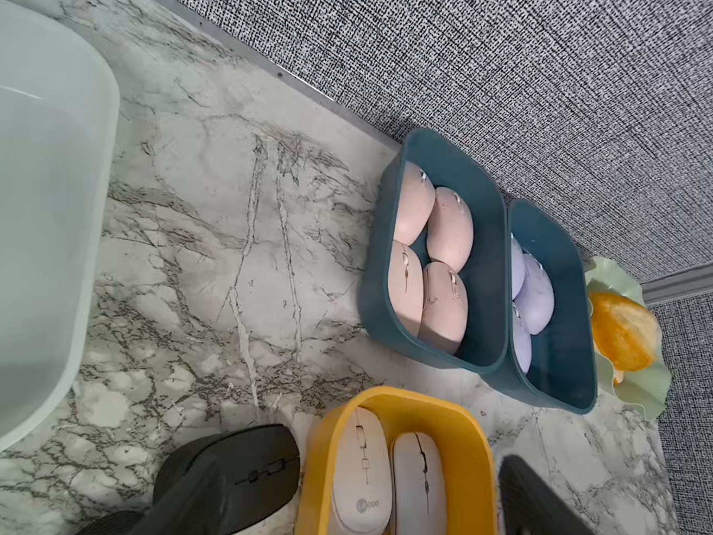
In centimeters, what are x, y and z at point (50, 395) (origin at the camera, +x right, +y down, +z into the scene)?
(-14.8, 5.8, 17.4)

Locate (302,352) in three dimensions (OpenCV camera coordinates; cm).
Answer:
(-4.7, 7.0, 31.9)

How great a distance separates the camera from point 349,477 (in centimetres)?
27.4

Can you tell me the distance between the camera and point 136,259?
271 mm

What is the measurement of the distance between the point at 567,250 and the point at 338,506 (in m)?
0.431

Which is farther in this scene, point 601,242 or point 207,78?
point 601,242

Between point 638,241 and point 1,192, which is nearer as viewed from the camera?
point 1,192

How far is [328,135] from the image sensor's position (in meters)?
0.413

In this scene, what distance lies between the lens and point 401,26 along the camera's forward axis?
39.0 centimetres

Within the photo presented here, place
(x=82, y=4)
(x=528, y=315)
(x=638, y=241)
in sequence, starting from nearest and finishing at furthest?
(x=82, y=4)
(x=528, y=315)
(x=638, y=241)

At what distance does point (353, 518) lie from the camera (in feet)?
0.878

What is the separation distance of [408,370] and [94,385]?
0.264 meters

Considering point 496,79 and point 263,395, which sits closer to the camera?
point 263,395

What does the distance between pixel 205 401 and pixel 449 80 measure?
16.03 inches

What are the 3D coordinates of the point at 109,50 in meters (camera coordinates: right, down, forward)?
(-0.210, -0.173, 0.308)

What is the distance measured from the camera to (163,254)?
28.2cm

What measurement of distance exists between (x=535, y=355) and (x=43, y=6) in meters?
0.608

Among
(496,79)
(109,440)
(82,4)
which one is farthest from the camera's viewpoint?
(496,79)

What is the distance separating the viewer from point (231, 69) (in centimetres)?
36.8

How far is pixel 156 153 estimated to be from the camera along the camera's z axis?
30.2cm

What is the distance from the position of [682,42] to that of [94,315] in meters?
0.577

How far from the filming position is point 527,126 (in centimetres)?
47.2

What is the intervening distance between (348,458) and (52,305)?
22.8 cm
